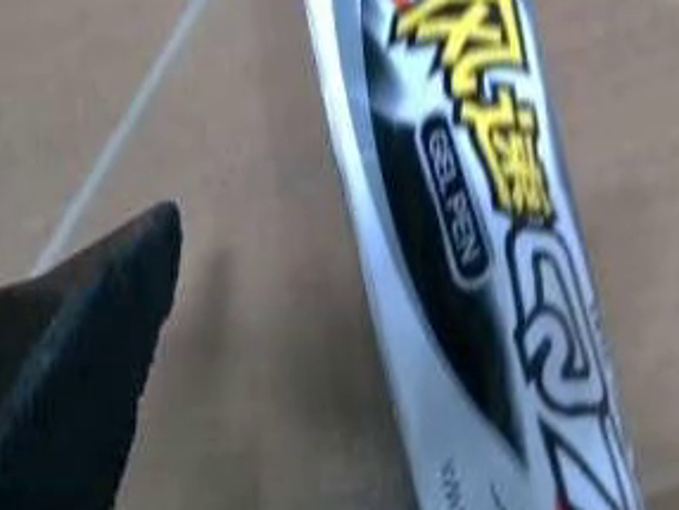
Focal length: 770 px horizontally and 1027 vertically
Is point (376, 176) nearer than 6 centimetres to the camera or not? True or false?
false
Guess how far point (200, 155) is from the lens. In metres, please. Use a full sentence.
The camera is separated from point (200, 155) by 0.168 metres.
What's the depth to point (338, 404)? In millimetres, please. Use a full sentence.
Along the camera's viewing axis, point (338, 404) is 152 millimetres out.
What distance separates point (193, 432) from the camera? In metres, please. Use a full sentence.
From the lens, point (193, 432) is about 0.153 metres away.
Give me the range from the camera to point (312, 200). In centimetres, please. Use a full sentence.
Point (312, 200) appears at a camera distance of 16.4 centimetres.
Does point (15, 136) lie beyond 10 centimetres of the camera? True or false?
true
